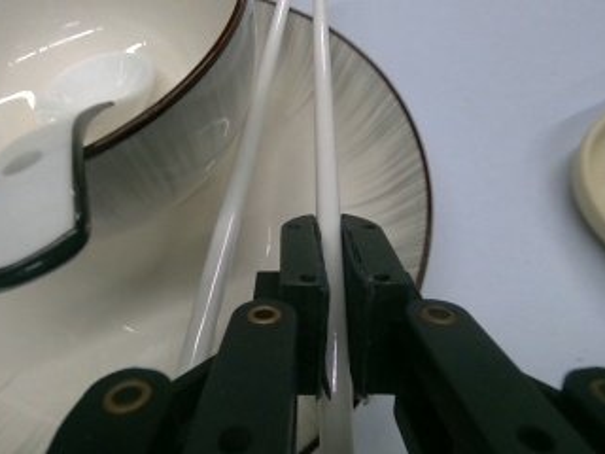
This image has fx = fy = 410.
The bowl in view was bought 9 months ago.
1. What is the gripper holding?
A white chopstick
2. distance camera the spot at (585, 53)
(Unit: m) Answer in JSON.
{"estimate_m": 0.179}
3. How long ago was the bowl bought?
The bowl was bought 9 months ago.
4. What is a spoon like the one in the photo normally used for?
Eating soup or other food
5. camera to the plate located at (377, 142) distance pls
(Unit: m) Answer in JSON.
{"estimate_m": 0.136}
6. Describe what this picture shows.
A black gripper holds one of two white chopsticks over a brown-rimmed plate, next to a bowl with a dark-edged white spoon in it, on a pale surface.
